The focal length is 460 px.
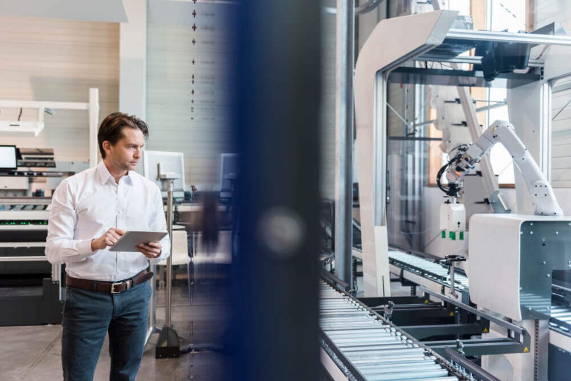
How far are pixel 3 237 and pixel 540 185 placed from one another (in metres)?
4.79

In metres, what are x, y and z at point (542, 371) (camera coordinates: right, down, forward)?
(1.42, 1.00, 2.56)

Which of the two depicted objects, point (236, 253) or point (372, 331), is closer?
point (236, 253)

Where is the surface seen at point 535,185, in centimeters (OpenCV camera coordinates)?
(151, -3, 281)

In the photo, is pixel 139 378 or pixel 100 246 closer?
pixel 100 246

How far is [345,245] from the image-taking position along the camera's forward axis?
3270mm

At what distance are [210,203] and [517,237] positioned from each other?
87.5 inches

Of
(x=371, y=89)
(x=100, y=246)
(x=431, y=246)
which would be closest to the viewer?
(x=100, y=246)

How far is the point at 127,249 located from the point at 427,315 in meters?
2.02

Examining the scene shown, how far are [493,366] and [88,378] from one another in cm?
233

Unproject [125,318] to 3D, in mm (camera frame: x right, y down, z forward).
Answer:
(-698, 558, 2025)

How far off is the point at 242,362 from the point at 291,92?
0.23 meters

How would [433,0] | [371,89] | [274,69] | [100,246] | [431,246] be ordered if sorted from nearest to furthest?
[274,69] < [100,246] < [371,89] < [433,0] < [431,246]

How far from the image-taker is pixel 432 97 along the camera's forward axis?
6305 millimetres

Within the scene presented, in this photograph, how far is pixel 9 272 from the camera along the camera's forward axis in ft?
15.6

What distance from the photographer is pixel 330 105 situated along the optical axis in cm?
38

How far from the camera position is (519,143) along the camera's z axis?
9.28 ft

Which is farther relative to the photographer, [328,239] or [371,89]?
[371,89]

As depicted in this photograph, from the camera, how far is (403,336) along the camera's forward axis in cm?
202

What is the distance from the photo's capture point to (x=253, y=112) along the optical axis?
37cm

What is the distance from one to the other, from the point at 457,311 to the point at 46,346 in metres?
3.38

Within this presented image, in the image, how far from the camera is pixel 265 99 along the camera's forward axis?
37cm

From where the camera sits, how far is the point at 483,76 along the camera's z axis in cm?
358
